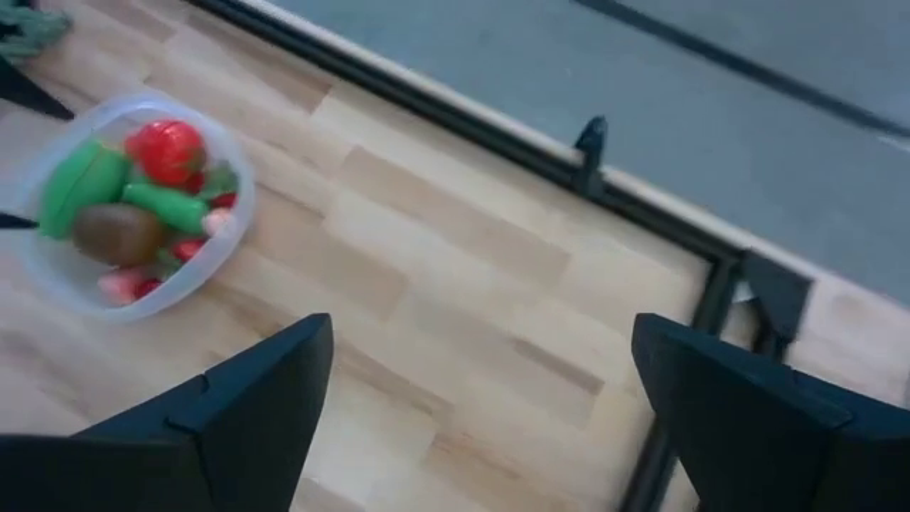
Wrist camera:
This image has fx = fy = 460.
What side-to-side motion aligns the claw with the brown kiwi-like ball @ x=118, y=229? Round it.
27 cm to the left
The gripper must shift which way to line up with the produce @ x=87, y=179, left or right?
Left
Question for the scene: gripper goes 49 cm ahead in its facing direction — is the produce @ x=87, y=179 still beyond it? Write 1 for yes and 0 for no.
0
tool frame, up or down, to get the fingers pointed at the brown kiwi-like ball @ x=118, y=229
Down
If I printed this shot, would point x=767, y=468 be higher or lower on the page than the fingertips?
Lower
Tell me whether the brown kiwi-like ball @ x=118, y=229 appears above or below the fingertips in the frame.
Above
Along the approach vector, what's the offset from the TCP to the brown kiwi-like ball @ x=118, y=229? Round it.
24 cm
